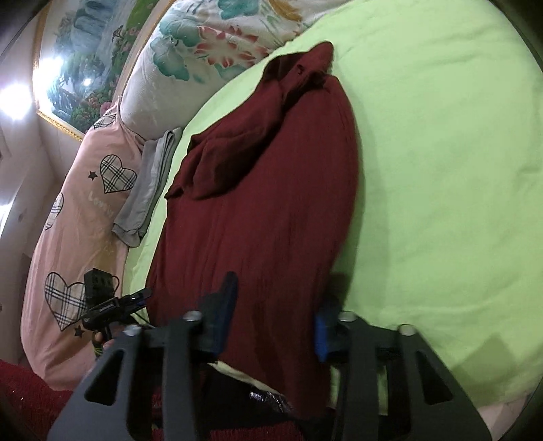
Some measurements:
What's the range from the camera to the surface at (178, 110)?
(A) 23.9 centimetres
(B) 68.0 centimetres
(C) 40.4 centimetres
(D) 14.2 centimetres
B
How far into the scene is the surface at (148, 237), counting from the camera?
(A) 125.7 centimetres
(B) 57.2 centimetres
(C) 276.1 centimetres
B
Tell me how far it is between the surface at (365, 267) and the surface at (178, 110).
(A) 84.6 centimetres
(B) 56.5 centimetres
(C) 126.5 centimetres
A
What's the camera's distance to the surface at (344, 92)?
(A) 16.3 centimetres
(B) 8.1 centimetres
A
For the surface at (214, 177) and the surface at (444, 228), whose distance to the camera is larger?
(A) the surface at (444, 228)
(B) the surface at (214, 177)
B
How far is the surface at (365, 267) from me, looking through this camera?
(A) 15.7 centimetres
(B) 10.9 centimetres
B
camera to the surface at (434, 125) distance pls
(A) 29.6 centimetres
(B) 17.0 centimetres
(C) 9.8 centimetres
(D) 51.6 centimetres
C
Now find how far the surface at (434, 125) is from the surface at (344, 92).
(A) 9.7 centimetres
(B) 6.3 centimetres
A
